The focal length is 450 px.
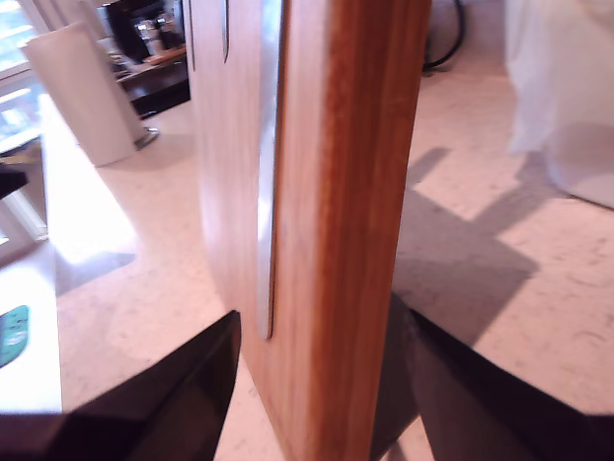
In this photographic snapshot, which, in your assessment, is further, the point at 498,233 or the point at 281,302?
the point at 498,233

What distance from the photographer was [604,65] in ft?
0.916

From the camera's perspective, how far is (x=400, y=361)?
11.91 inches

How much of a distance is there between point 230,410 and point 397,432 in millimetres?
113

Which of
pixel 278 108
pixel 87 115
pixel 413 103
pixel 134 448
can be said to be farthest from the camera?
pixel 87 115

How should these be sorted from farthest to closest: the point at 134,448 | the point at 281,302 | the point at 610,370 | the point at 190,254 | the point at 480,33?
the point at 480,33
the point at 190,254
the point at 610,370
the point at 281,302
the point at 134,448

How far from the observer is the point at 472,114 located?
0.579 metres

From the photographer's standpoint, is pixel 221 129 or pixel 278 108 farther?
pixel 221 129

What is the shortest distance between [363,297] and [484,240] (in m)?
0.230

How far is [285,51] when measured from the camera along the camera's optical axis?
172mm

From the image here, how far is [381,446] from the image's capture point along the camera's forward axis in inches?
10.19

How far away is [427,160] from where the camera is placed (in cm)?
51.2

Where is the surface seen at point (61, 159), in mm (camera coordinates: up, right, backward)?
(146, -501, -931)

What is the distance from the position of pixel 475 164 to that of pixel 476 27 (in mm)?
290

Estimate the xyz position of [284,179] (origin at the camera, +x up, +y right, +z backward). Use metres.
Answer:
(0.022, -0.010, -0.195)

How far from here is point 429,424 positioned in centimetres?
11.0

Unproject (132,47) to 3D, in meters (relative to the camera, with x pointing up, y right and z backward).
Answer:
(0.770, -0.732, -1.908)

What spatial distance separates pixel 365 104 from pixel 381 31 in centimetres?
2.2

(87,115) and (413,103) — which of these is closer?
(413,103)

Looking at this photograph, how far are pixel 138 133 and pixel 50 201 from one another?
20.4 cm

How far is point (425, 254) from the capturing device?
38.0 centimetres

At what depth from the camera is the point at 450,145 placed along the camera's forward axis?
20.73 inches

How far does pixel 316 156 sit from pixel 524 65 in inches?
9.64
